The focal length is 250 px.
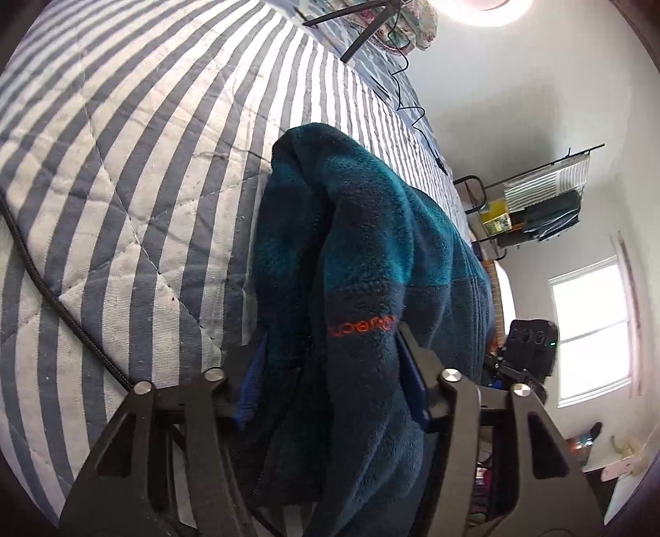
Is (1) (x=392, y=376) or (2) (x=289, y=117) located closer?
(1) (x=392, y=376)

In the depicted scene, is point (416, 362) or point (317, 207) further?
point (317, 207)

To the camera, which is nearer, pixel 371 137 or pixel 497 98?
pixel 371 137

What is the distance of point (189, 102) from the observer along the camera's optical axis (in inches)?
5.02

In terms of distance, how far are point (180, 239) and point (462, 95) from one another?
1868 mm

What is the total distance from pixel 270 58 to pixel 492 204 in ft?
8.80

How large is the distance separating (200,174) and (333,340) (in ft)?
0.38

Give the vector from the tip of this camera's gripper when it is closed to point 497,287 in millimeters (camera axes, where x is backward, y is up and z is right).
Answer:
(-1569, -151, 1313)

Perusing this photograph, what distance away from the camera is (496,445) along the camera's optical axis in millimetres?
54

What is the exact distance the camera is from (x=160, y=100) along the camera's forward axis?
4.35 inches

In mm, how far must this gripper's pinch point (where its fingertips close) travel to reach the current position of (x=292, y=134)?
120

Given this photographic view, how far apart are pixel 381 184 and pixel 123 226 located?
12.7 cm

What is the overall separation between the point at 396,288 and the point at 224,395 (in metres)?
0.08

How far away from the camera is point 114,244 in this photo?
0.09 meters

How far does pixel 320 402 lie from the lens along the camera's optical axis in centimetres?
10.2

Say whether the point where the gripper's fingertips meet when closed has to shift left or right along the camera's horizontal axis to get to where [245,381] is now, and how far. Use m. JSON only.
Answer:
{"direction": "left", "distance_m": 0.028}

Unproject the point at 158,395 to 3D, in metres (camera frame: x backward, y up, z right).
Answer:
(-0.062, -0.044, -0.057)

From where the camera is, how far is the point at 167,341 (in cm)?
9.6

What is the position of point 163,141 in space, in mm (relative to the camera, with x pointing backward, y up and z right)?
(-111, 70, -96)

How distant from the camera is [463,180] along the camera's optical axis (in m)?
2.06

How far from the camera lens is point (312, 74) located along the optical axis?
271 mm

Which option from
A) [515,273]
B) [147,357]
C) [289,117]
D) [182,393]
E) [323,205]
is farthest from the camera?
[515,273]

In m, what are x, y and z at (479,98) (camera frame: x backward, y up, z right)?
(-1.248, 1.133, 1.014)

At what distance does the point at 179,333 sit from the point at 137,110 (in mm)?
132

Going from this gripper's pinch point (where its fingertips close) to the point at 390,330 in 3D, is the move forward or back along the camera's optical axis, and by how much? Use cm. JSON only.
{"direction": "back", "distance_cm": 3.6}

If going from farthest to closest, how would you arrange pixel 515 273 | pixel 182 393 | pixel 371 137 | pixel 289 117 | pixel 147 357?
pixel 515 273
pixel 371 137
pixel 289 117
pixel 147 357
pixel 182 393

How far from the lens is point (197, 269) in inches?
4.58
